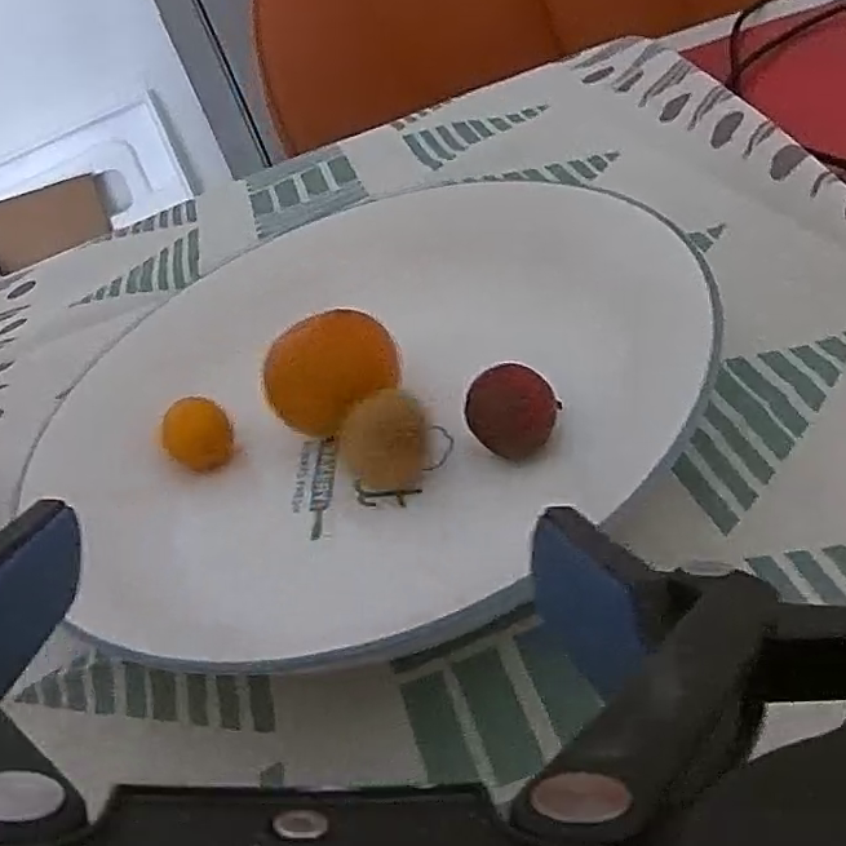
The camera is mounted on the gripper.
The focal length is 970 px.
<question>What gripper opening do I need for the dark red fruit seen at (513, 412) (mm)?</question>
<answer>roughly 26 mm</answer>
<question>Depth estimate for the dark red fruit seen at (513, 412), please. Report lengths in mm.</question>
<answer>roughly 250 mm</answer>
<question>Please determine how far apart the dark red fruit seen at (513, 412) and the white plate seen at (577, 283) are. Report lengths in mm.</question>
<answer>roughly 59 mm</answer>
